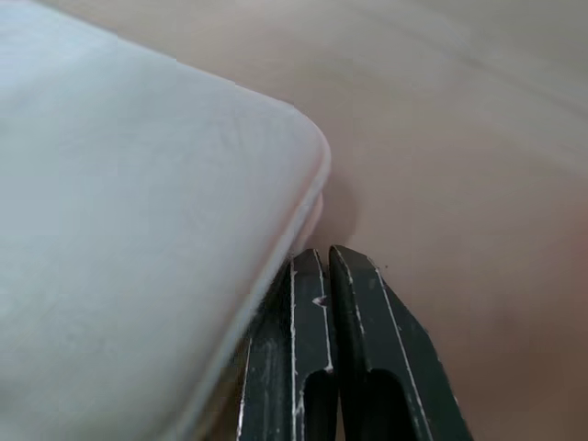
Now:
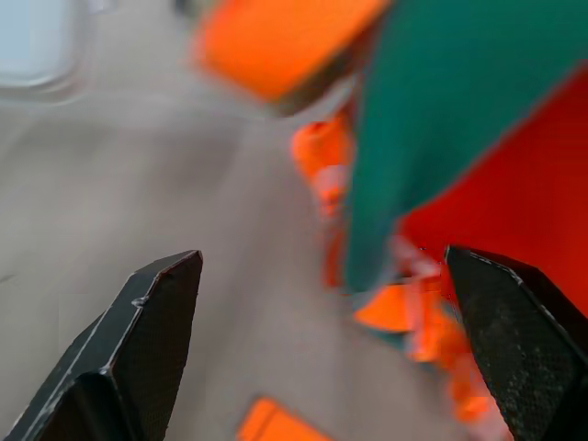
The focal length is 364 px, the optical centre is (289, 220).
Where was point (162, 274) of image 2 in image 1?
on the gripper
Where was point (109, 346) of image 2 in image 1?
on the gripper
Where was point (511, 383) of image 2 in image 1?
on the gripper
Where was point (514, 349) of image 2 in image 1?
on the gripper
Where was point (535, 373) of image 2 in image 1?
on the gripper
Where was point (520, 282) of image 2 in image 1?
on the gripper
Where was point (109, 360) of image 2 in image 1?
on the gripper
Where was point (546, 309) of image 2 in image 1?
on the gripper
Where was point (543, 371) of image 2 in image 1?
on the gripper
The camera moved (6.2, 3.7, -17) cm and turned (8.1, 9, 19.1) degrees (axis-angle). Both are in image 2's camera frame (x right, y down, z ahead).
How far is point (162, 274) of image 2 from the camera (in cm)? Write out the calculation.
In image 1: it moves with the camera, so can't triangulate
Estimated depth ≈ 7.8 cm
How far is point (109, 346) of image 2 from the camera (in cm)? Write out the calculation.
In image 1: it moves with the camera, so can't triangulate
Estimated depth ≈ 6.2 cm
